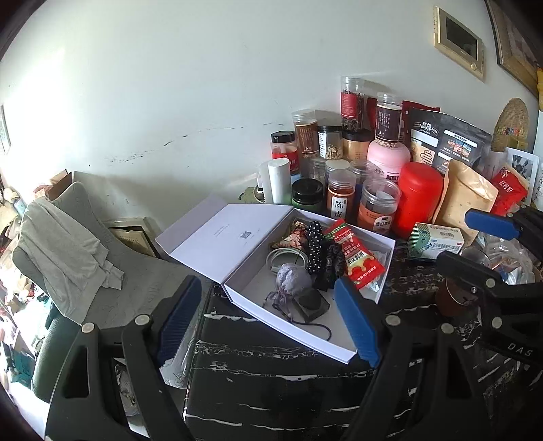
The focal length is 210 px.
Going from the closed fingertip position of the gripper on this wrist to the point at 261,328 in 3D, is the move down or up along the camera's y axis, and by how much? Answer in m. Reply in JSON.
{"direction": "down", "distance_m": 0.147}

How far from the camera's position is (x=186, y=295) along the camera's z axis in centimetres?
9.4

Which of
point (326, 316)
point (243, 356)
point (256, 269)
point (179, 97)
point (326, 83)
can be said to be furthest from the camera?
point (179, 97)

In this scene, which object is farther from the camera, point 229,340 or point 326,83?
point 326,83

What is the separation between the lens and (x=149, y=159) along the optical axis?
61.0cm

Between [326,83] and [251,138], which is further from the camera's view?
[251,138]

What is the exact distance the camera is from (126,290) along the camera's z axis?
2.167ft

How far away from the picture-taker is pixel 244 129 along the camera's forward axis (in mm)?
536

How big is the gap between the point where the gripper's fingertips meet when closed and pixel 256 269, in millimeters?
267

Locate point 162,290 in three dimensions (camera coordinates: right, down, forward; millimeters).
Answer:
(-418, 284, 712)

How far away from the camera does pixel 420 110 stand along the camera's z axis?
1.174 feet

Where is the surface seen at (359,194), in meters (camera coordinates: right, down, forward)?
(0.201, -0.053, 0.430)

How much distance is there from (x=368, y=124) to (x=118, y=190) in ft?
3.025

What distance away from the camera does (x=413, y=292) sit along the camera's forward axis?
0.305 metres

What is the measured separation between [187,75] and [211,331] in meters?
0.610

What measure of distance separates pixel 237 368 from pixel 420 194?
449 millimetres

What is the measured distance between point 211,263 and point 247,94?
42.4 centimetres

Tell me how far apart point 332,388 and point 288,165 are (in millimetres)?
449

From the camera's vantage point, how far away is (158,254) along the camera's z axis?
0.899 metres

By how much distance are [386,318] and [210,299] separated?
352 mm

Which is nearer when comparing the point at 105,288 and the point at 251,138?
the point at 251,138

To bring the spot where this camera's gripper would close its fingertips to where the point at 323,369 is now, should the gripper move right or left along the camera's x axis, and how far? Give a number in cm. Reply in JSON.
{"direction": "right", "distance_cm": 8.3}

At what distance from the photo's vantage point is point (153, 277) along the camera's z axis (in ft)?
2.468

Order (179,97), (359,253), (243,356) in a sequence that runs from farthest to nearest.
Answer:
1. (179,97)
2. (359,253)
3. (243,356)

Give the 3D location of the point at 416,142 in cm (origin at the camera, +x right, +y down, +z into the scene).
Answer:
(36.0, -18.5, 38.9)

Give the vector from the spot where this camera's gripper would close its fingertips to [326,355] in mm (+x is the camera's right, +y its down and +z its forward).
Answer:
(88, 172, 127)

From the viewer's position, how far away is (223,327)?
0.317 meters
